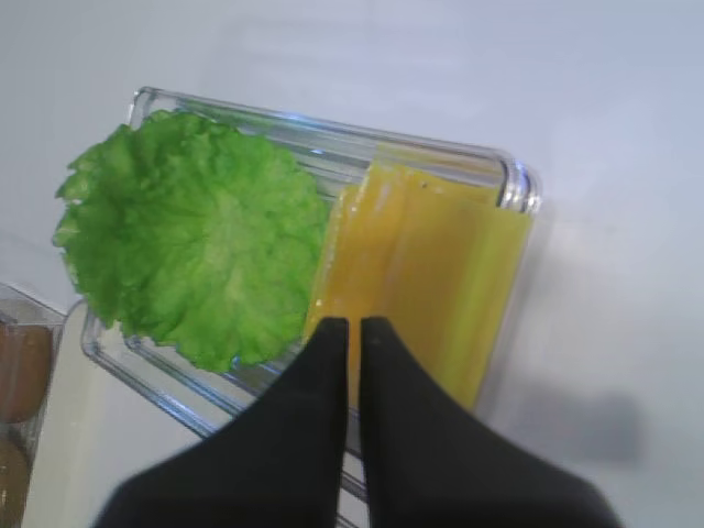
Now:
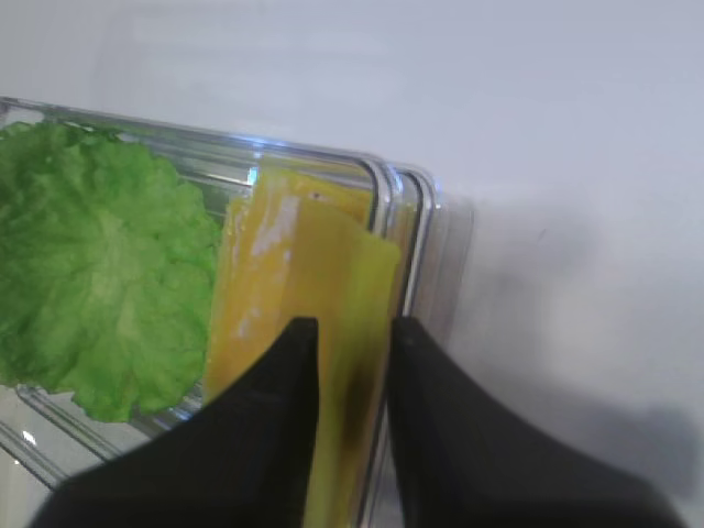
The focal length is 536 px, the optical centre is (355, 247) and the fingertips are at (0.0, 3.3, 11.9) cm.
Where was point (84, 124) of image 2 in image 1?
[211, 115]
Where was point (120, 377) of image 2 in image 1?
[223, 333]
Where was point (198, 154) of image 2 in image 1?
[310, 148]
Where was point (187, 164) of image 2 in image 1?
[299, 156]
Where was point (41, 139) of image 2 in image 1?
[178, 125]
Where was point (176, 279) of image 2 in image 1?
[283, 252]
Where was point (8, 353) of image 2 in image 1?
[129, 306]
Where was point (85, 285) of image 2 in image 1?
[198, 253]
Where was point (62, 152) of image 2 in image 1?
[193, 138]
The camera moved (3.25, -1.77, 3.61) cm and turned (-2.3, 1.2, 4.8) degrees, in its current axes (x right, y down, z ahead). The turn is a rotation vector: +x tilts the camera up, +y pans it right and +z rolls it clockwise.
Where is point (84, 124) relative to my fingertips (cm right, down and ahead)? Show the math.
In image 1: (211, 115)
Lens distortion: small
With the camera's turn undone = (211, 115) rotated by (2.3, -1.2, -4.8) degrees = (186, 104)
Parallax in x = 186 − 84 = 102 px
Pixels from centre = 186 − 355 = -169 px
Depth = (focal length × move right − pixels from centre × move ahead) ÷ parallax = (536 × 3.25 − (-169) × 3.61) ÷ 102 = (1742 − (-610.09)) ÷ 102 = 2352.09 ÷ 102 = 23.1 cm
Right of the camera ≈ -11.6 cm
Down from the camera ≈ -5.2 cm
Offset = (right, down, depth) − fingertips = (-11.6, -5.2, 23.1) − (0.0, 3.3, 11.9) = (-11.6, -8.5, 11.2) cm
If I closed now, would that point be between the fingertips? no
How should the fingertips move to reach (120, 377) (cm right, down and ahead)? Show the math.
In image 1: (223, 333)
Lens distortion: small
With the camera's turn undone = (223, 333) rotated by (2.3, -1.2, -4.8) degrees = (219, 323)
Parallax in x = 219 − 120 = 99 px
Pixels from centre = 219 − 355 = -136 px
Depth = (focal length × move right − pixels from centre × move ahead) ÷ parallax = (536 × 3.25 − (-136) × 3.61) ÷ 99 = (1742 − (-490.96)) ÷ 99 = 2232.96 ÷ 99 = 22.6 cm
Right of the camera = (x − centre x) × depth ÷ focal length = (120 − 355) × 22.6 ÷ 536 = -9.9 cm
Down from the camera = (y − centre y) × depth ÷ focal length = (377 − 247) × 22.6 ÷ 536 = 5.5 cm
Offset = (right, down, depth) − fingertips = (-9.9, 5.5, 22.6) − (0.0, 3.3, 11.9) = (-9.9, 2.2, 10.7) cm
If I closed now, would that point be between the fingertips? no
